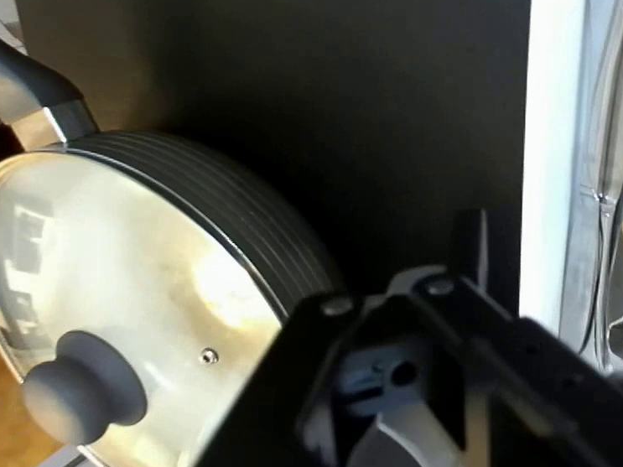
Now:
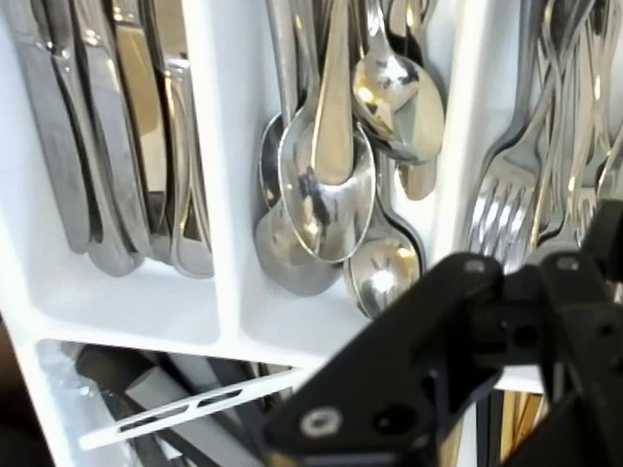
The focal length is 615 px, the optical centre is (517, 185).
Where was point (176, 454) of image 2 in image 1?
out of view
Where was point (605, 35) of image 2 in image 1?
out of view
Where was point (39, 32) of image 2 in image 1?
[598, 185]
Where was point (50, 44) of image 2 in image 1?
[601, 195]
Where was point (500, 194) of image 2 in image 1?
out of view
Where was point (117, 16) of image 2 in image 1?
out of view
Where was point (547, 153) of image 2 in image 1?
out of view
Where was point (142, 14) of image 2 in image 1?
out of view
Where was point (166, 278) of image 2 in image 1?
out of view
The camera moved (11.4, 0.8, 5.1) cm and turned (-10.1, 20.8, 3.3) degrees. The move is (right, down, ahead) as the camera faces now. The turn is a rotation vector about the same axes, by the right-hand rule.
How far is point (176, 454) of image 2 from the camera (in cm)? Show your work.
In image 1: out of view, so can't triangulate
Depth by eye ≈ 34.5 cm
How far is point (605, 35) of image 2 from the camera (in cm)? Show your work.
In image 1: out of view, so can't triangulate
Depth by eye ≈ 24.4 cm
